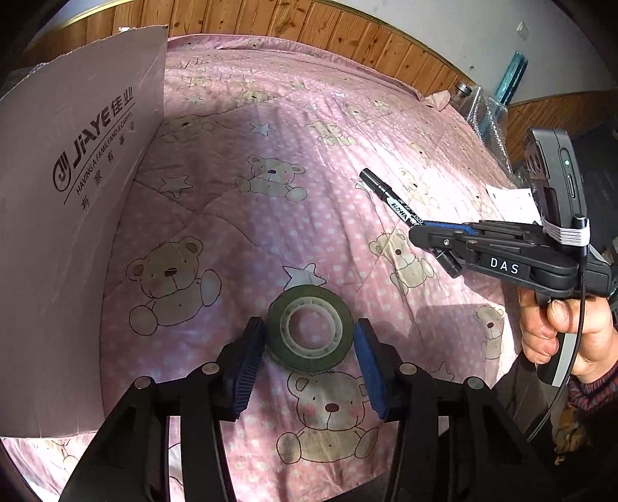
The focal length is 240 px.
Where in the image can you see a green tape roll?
(311, 328)

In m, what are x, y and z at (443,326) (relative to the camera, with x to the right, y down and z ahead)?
(0.106, 0.051, 0.161)

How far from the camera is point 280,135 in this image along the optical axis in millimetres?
233

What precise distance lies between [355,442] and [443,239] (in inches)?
6.20

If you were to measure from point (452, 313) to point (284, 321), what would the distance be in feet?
0.462

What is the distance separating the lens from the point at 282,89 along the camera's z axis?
1.032 ft

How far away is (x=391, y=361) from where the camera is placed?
3.22 inches

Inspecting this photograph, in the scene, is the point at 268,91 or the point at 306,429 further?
the point at 268,91

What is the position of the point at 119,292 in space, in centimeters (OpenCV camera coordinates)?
(-11.3, 1.8, 10.7)

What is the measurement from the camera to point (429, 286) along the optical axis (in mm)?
177

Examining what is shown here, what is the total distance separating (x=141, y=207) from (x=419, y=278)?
0.733 ft

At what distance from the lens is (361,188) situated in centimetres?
21.9

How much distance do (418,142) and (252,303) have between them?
411 mm

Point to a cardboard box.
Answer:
[69, 231]

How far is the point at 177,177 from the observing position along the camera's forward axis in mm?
163

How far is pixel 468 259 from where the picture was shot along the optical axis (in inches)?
5.19

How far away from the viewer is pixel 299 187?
0.195 metres

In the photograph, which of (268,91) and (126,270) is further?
(268,91)

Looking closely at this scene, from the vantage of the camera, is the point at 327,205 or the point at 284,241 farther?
the point at 327,205

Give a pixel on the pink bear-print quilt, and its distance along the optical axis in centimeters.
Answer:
[270, 135], 22.7 centimeters
